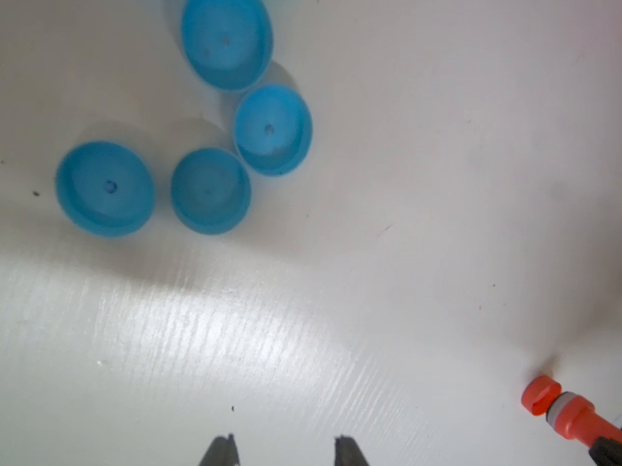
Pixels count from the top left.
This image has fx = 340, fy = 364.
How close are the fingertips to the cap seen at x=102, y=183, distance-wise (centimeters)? Approximately 9.1 centimeters.
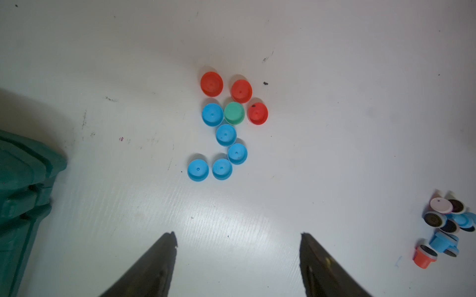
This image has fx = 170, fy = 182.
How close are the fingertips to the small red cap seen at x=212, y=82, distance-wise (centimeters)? Approximately 16.2 centimeters.
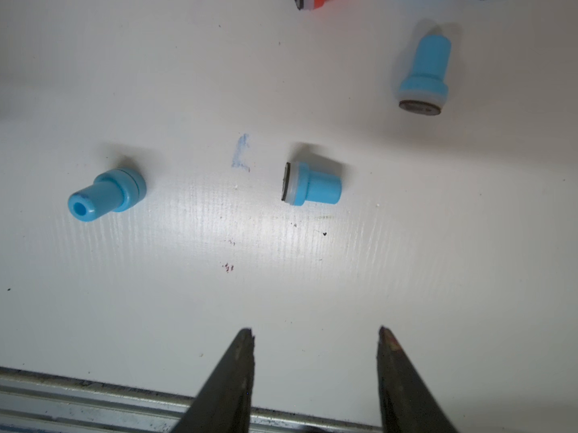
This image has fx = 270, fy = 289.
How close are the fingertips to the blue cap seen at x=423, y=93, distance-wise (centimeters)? Approximately 12.4 centimeters.
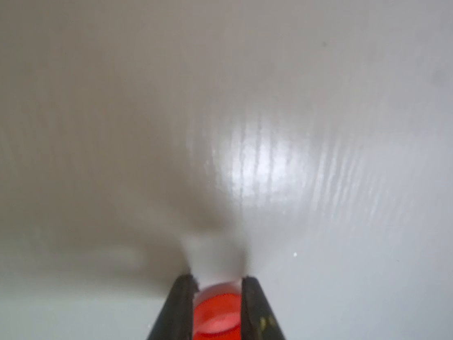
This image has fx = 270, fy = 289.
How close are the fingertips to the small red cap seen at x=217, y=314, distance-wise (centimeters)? Approximately 0.8 centimeters.
